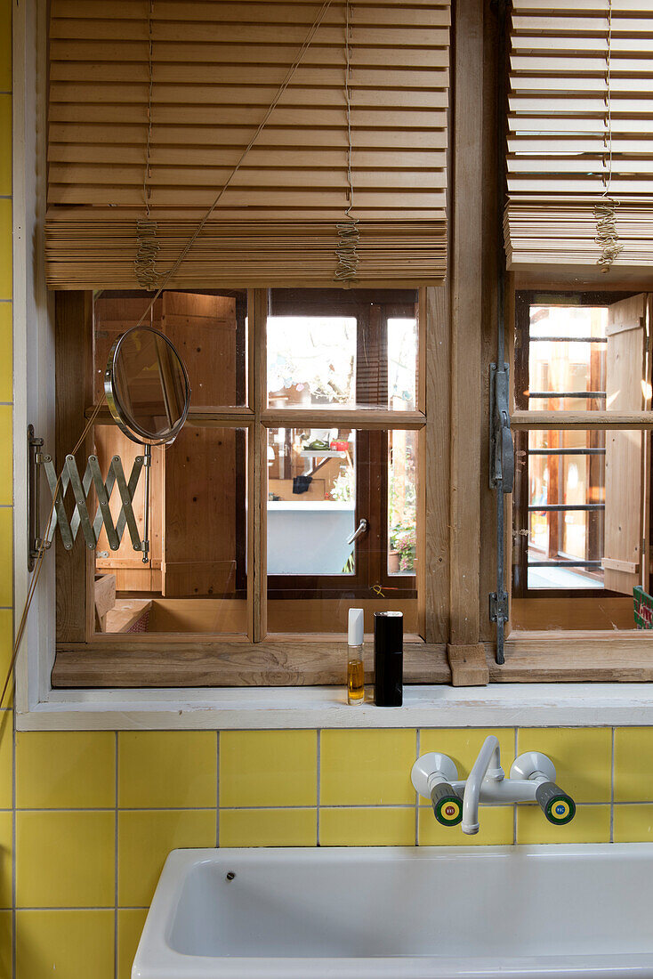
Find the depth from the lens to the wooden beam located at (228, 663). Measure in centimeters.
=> 148 centimeters.
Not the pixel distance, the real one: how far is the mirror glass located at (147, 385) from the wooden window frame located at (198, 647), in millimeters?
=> 423 millimeters.
